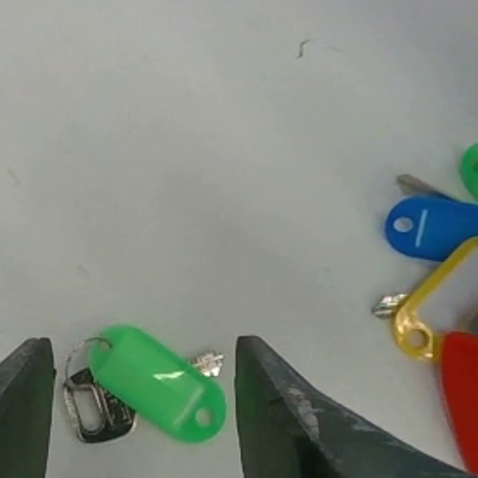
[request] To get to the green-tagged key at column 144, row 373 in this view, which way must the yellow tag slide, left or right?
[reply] Left
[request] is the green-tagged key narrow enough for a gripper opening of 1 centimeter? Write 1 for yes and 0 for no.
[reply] 0
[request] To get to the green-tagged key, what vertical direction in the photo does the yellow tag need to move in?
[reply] Down
